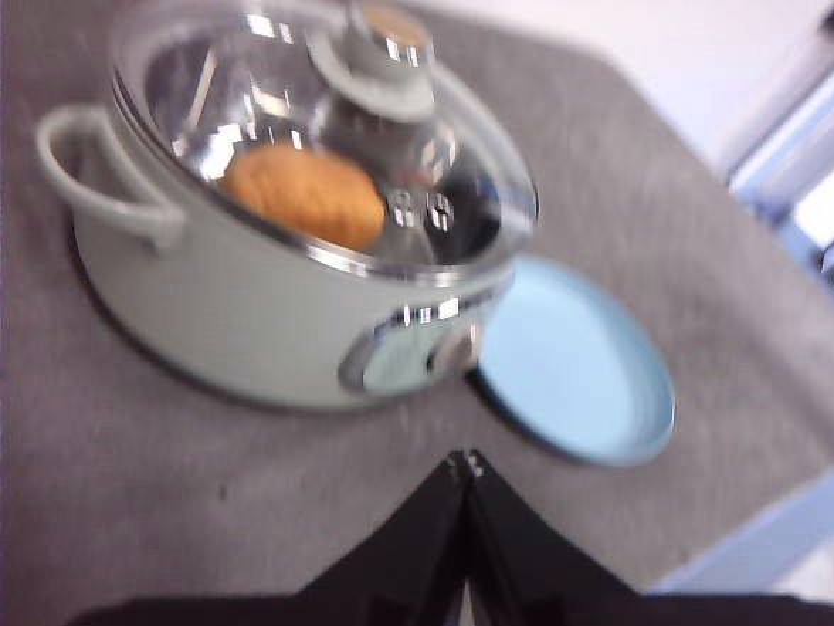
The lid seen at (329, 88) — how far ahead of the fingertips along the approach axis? Approx. 9.8 in.
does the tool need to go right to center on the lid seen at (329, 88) No
